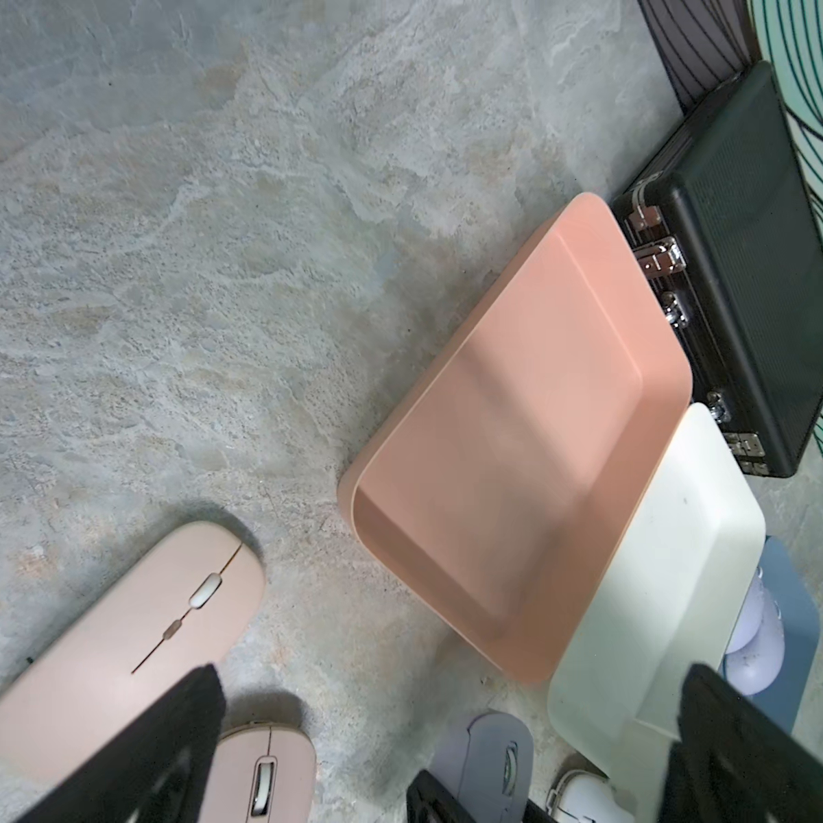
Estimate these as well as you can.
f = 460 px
Taking rightward in the camera view as positive, is the sideways position of the pastel pink oval wireless mouse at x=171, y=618 minus that of the gripper positive or negative?
negative
To close the horizontal gap between the pastel pink oval wireless mouse and the gripper by moving only the gripper, should it be shifted left or right?
left
